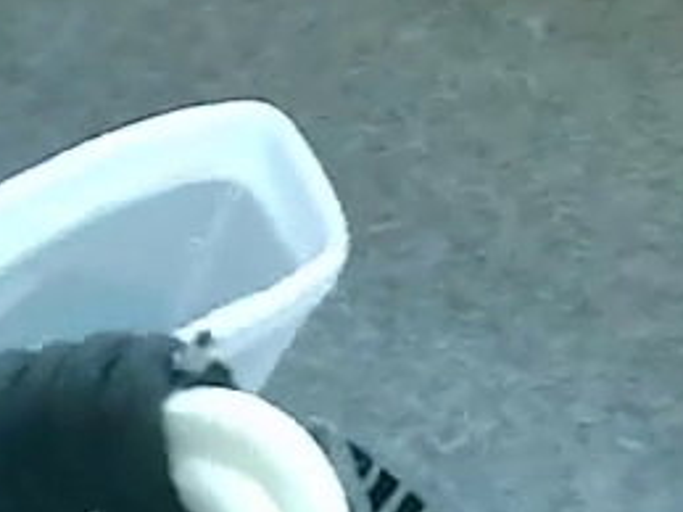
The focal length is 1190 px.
The black wrapping at pixel (35, 431) is less than 5cm from camera, true?
Answer: no
How far from the camera would you say pixel (446, 434) is, in cm? Reply in plain English.
Answer: Its depth is about 36cm.
What's the camera's distance to pixel (328, 323), in cm? Reply in plain English.
Answer: It's about 38cm away.
